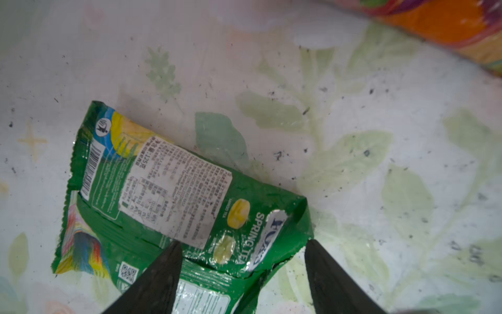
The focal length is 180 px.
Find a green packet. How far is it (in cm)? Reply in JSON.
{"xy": [147, 193], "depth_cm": 10.9}
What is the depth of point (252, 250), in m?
0.11
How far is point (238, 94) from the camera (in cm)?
11.6
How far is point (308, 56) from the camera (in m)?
0.10
